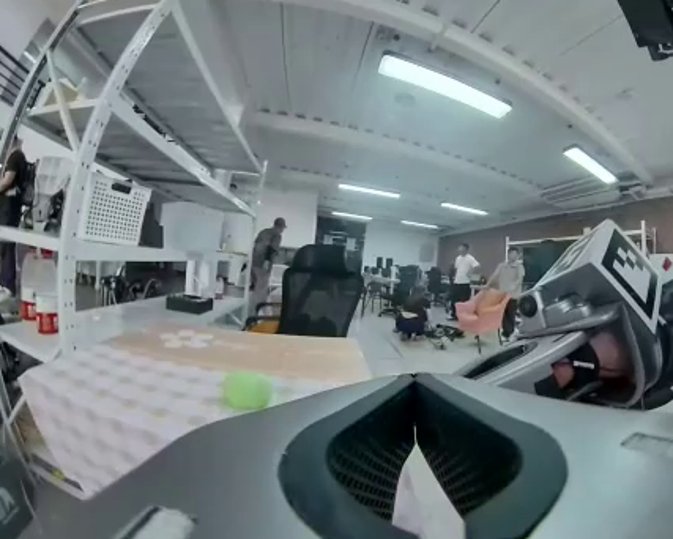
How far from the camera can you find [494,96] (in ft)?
4.39

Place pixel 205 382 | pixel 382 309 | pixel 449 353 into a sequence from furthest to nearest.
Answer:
pixel 382 309 > pixel 449 353 > pixel 205 382

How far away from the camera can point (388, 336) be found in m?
3.53

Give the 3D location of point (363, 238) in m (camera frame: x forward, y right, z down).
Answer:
(5.470, 0.604, -0.710)

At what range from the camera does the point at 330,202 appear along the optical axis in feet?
17.74

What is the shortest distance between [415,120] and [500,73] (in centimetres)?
137.0

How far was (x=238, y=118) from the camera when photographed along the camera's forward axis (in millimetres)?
2403

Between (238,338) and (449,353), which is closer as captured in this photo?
(238,338)

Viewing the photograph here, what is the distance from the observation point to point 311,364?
2.289ft

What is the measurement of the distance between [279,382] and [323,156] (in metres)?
4.20

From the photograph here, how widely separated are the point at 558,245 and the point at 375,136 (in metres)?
3.73

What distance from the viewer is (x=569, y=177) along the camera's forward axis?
8.321 ft

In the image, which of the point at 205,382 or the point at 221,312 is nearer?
the point at 205,382

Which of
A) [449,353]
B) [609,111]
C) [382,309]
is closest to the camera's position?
[609,111]

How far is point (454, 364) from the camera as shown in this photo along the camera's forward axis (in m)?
2.46

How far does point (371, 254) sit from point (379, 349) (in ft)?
8.72

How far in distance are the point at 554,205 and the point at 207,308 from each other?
5476 millimetres

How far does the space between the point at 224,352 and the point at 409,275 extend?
179.65 inches

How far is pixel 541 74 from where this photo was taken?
3.768 feet

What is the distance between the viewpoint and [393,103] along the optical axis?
2.27 meters

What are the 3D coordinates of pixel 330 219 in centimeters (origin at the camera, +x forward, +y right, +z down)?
(550.1, -16.6, -114.0)

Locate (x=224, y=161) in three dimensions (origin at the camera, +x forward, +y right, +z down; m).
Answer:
(2.133, -1.097, -0.982)

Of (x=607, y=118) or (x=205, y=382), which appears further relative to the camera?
(x=607, y=118)
